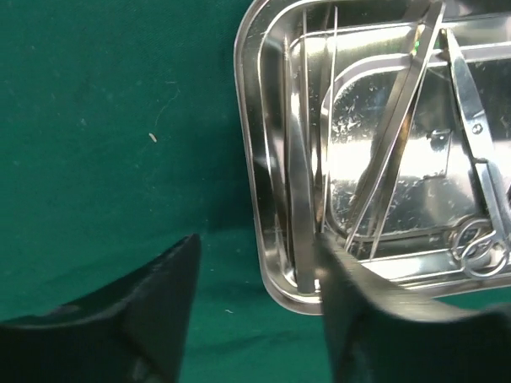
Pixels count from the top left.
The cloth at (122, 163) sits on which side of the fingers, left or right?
Left, that's it.
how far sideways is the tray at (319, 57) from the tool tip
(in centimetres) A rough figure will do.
Just about 3 centimetres right.
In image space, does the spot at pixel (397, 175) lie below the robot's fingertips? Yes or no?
No.
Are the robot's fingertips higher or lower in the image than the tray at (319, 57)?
In the image, the robot's fingertips appear lower than the tray at (319, 57).
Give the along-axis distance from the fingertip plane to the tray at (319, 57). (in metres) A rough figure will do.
Approx. 0.05 metres.
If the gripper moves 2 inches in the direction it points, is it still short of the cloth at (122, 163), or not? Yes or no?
No.
